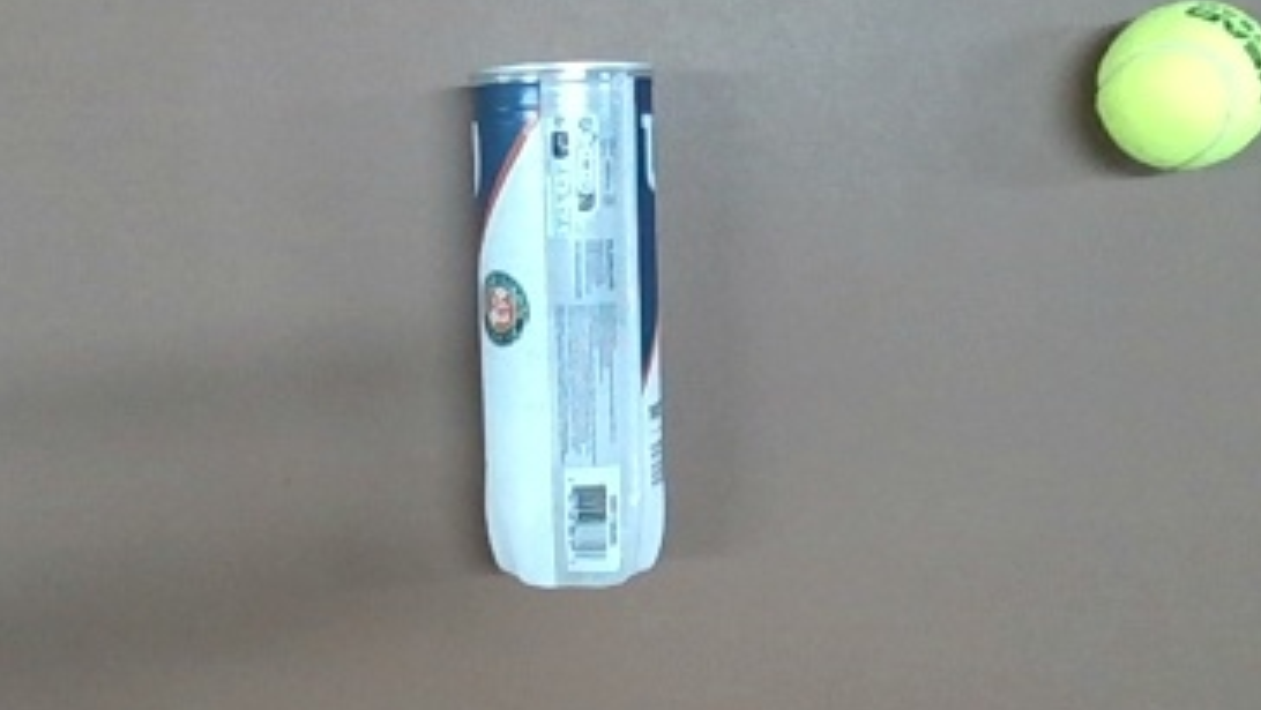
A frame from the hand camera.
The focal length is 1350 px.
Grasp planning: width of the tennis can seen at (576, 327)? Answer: 7.2 cm
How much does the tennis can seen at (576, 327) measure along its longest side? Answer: 20.5 cm
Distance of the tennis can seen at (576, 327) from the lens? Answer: 52.6 cm
